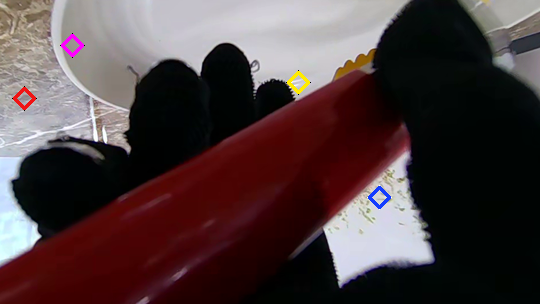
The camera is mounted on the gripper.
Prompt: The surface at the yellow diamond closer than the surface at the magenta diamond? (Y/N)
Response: N

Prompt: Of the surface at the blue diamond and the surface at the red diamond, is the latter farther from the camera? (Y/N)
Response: N

